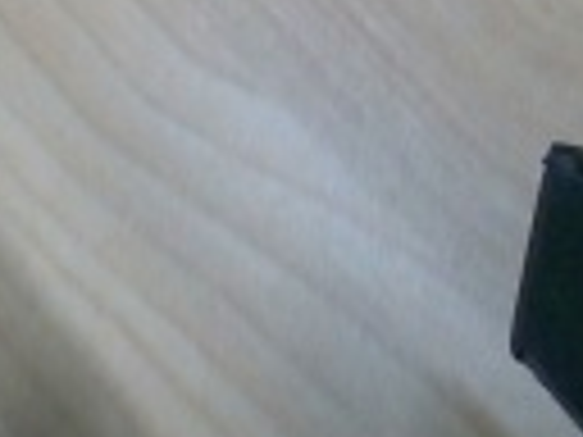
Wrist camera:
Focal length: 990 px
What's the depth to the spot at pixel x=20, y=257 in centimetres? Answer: 13.3 cm
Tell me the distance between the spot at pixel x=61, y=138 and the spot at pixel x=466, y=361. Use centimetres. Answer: 6.2 cm
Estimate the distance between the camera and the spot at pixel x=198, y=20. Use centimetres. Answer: 15.3 cm
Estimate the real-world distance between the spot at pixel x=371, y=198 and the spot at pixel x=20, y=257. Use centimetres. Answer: 4.8 cm
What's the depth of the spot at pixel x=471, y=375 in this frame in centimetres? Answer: 12.8 cm
